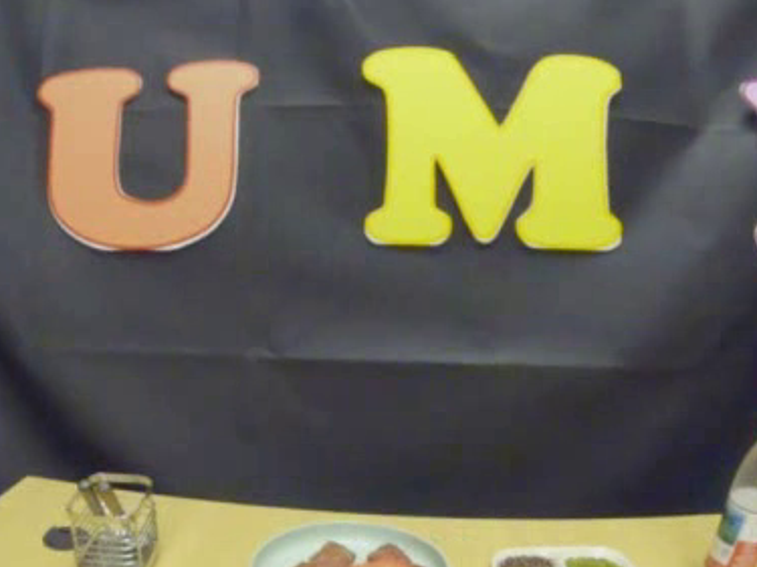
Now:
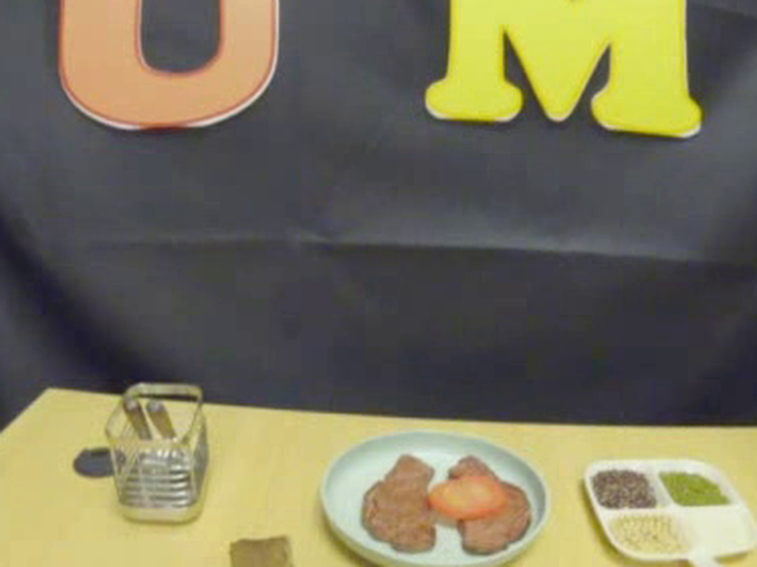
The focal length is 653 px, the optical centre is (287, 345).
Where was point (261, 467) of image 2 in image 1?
[205, 548]
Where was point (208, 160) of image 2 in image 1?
[175, 280]
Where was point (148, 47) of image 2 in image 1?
[124, 175]
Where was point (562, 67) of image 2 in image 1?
[488, 192]
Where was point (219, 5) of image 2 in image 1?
[186, 137]
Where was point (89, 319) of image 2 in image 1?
[68, 420]
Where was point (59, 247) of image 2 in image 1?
[42, 350]
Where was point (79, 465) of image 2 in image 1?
[47, 539]
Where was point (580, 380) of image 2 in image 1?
[508, 477]
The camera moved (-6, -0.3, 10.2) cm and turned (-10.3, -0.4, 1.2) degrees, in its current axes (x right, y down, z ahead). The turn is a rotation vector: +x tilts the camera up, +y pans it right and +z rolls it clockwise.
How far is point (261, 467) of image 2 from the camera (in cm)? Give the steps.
Same point in image 1: (205, 548)
Lens distortion: too large to triangulate
Depth by eye: about 62.6 cm
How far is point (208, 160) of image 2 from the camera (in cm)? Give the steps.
Same point in image 1: (175, 280)
Lens distortion: too large to triangulate
Depth by eye: about 74.0 cm
